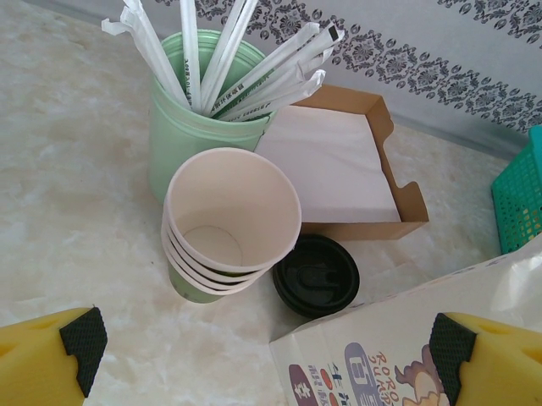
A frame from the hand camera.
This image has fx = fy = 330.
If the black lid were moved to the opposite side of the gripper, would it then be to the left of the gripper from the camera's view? yes
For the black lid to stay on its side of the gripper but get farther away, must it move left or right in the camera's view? right
